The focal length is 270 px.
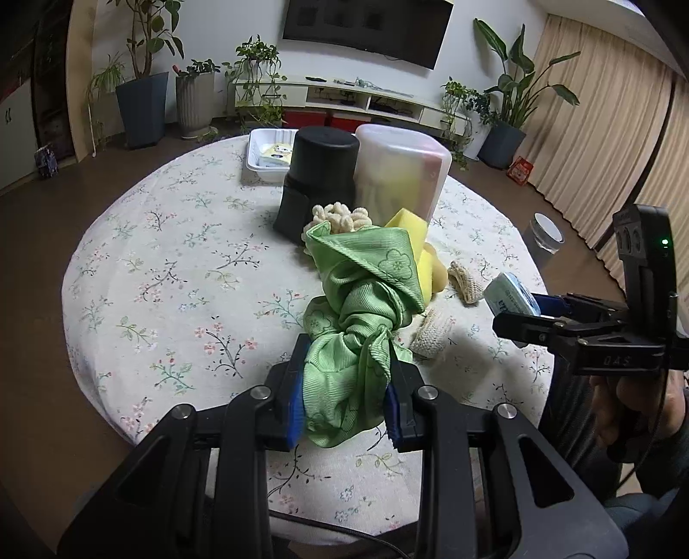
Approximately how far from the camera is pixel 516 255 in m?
0.381

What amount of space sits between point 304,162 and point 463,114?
2.524m

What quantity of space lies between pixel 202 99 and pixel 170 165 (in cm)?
149.3

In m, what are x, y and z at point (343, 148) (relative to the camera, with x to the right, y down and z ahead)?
(0.002, -0.121, 0.236)

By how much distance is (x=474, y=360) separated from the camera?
0.230m

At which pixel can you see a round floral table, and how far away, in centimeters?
(172, 266), 23.4 centimeters

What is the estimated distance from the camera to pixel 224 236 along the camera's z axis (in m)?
0.278

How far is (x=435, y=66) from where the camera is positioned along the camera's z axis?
176.2cm

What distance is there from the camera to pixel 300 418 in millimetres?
77

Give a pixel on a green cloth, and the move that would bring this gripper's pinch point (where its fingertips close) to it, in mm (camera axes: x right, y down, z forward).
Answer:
[357, 318], offset (6, -18, -31)

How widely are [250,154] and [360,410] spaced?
0.393m

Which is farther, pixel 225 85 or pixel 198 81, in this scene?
pixel 225 85

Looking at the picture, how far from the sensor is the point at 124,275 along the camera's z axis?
0.210 metres

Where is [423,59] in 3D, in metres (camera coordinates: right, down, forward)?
(0.703, -1.876, 1.668)

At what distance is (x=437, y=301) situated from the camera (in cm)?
27.6

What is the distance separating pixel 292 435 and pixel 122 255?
0.295 metres

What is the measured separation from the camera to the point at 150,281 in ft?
0.708

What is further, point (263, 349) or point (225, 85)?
point (225, 85)

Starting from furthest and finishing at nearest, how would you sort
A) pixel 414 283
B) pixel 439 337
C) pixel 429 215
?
pixel 429 215 → pixel 439 337 → pixel 414 283
